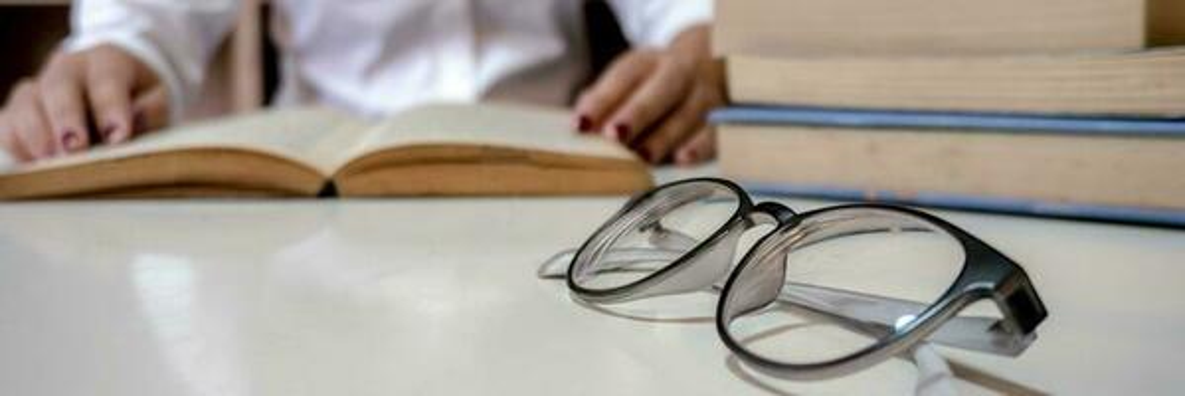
The eyeglasses seen at [810, 278] length (centimetres)?
About 13.0 cm.
Need depth of the eyeglasses seen at [810, 278] from the camera. Measure in centimetres.
About 46.5 cm.
